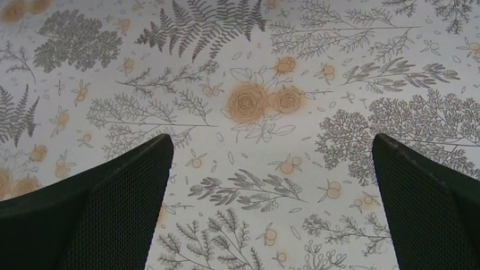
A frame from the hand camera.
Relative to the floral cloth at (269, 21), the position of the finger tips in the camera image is lower.
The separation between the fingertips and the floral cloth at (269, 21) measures 26.2 centimetres.
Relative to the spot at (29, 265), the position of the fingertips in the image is higher.
